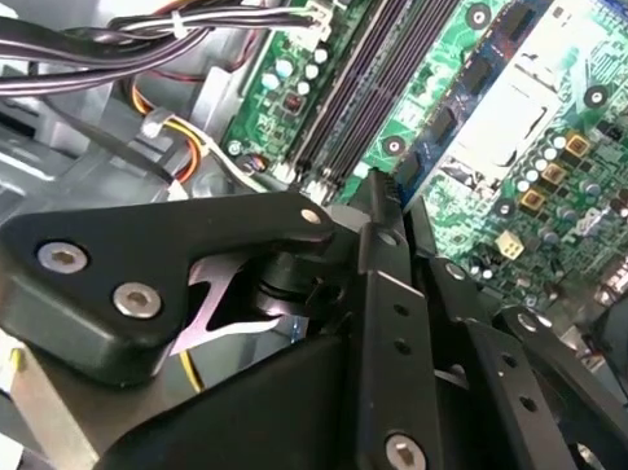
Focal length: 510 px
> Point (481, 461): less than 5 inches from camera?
Yes.
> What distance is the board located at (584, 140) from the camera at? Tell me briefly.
It's 10.1 inches away.
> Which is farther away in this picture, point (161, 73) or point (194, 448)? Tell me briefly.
Point (161, 73), by depth.
